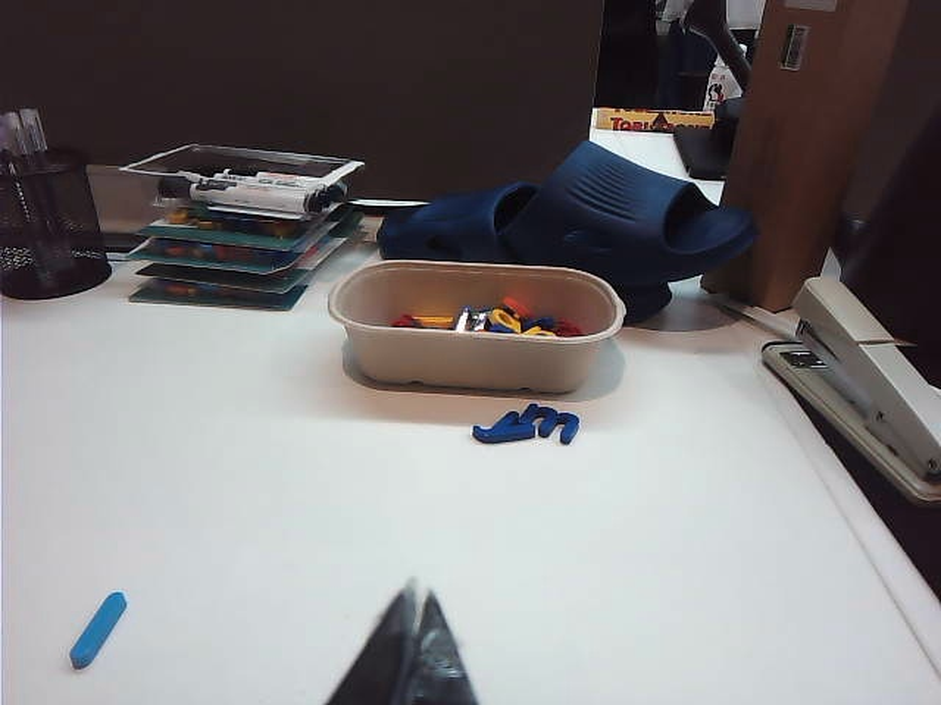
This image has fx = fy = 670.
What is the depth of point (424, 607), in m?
0.282
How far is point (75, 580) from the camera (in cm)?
28.8
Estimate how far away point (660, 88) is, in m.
2.492
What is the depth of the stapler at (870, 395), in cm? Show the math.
Physical span: about 5.4 cm
Edges: (839, 429), (905, 358)
Apparent span = sqrt((905 - 839)^2 + (429 - 358)^2) = 97 px
Distance = focal length * physical span / apparent span = 670 * 5.4 / 97 = 37.3 cm
